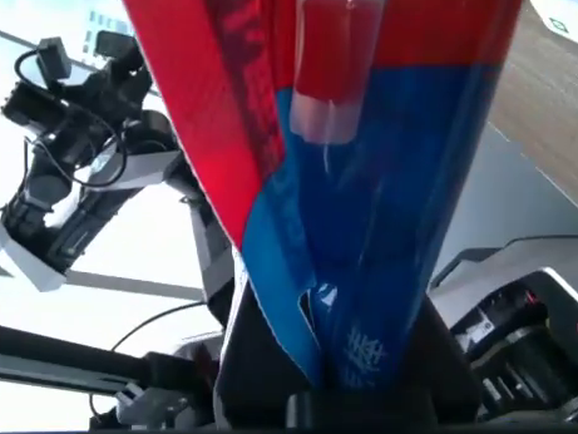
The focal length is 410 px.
Q: Tell me: point (10, 264) or point (122, 361), which is nearer the camera? Tell me briefly.
A: Point (122, 361), it seems.
Q: Looking at this photo, would you say point (573, 113) is nearer to the camera than point (391, 374)? Return a boolean.
A: false
Q: Check which of point (554, 67) and point (329, 400) is farther from the camera. Tell me briefly.
A: I'd go with point (554, 67).
Q: Depth reading at point (551, 100)? A rough figure will do. Tell me briefly.
A: It's 384 mm away.
